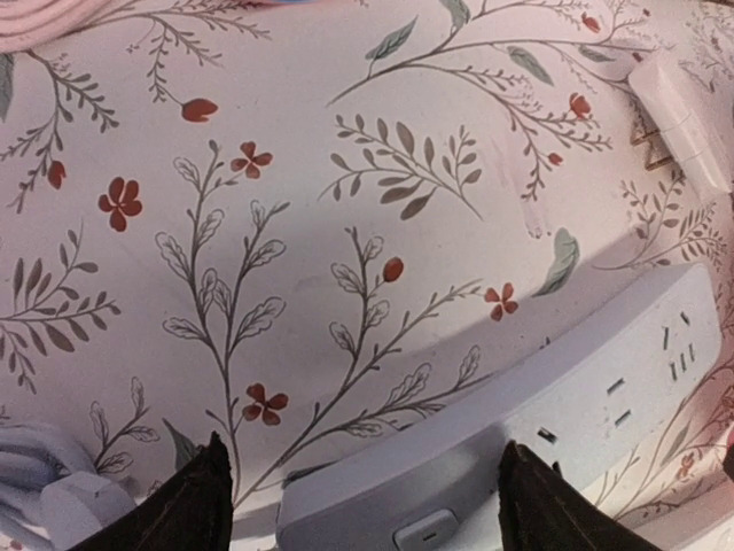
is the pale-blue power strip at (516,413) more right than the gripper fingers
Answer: Yes.
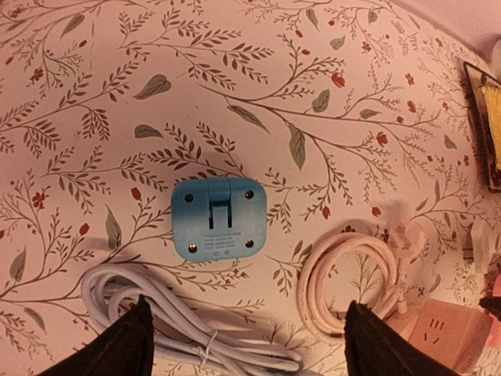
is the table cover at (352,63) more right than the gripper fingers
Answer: Yes.
